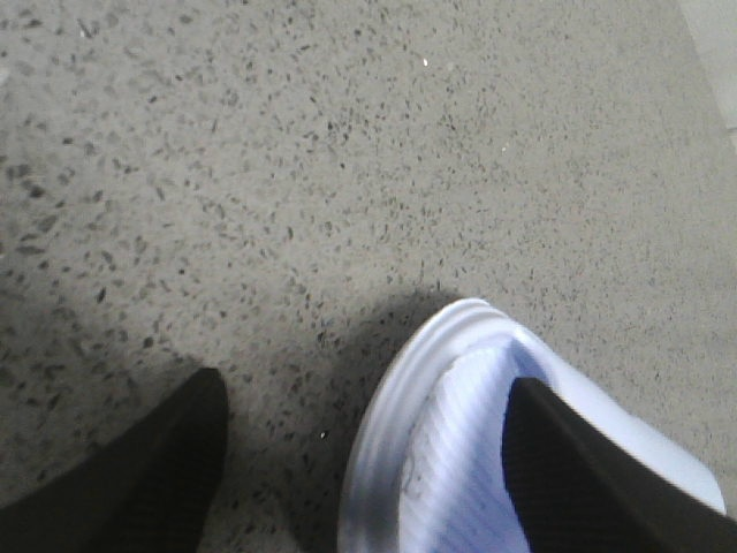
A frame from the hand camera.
Question: Work out how far the point at (47,229) is from the camera's viewpoint. Measure in millimetres.
Answer: Its depth is about 109 mm.

Question: What's the camera's distance to the point at (423,190)? Measure in millimetres.
Answer: Approximately 187 mm.

Question: Where in the image can you see a slipper?
Answer: (443,426)

